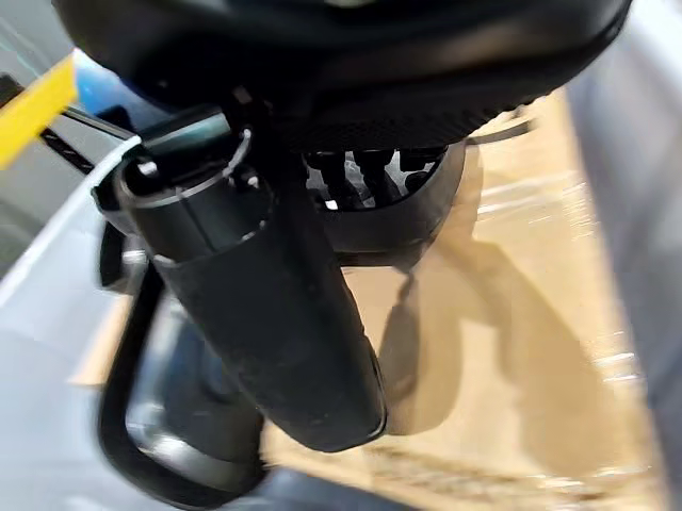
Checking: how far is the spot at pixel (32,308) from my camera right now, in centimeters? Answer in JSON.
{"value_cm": 33.6}

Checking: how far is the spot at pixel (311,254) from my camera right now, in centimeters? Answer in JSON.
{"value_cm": 6.5}

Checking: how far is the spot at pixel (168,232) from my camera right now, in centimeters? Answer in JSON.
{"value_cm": 5.3}

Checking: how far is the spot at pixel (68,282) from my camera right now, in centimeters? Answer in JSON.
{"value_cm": 36.3}

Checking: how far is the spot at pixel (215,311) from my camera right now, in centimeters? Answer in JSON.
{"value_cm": 6.2}

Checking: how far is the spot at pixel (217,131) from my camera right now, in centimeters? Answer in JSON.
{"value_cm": 5.2}

